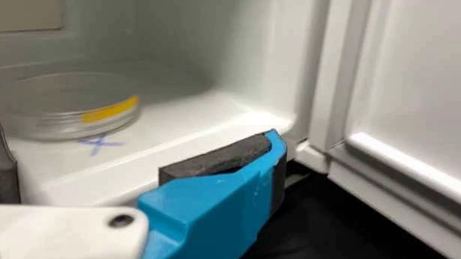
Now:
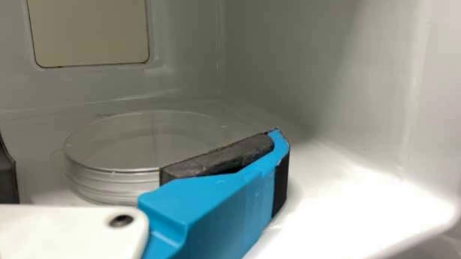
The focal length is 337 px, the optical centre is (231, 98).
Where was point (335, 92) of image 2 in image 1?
[225, 54]
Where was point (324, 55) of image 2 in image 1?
[217, 27]
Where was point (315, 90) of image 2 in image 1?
[211, 53]
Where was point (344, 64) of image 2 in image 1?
[230, 35]
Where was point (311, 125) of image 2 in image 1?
[209, 79]
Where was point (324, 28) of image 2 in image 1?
[217, 8]
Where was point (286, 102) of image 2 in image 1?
[190, 62]
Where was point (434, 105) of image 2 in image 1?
[280, 62]
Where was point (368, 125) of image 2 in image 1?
[245, 76]
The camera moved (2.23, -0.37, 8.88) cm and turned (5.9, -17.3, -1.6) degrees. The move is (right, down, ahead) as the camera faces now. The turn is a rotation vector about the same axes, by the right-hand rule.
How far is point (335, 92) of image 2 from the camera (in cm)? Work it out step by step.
In image 1: (225, 54)
Lens distortion: small
With the camera's turn undone = (225, 54) rotated by (-5.9, 17.3, 1.6) degrees = (330, 89)
Shift in x = 330 − 335 = -5 px, too small to triangulate
Depth by eye ≈ 23.9 cm
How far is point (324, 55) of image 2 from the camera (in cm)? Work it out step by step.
In image 1: (217, 27)
Lens distortion: small
With the camera's turn undone = (217, 27) rotated by (-5.9, 17.3, 1.6) degrees = (322, 62)
Shift in y = 62 − 55 = 7 px, too small to triangulate
Depth by eye ≈ 24.5 cm
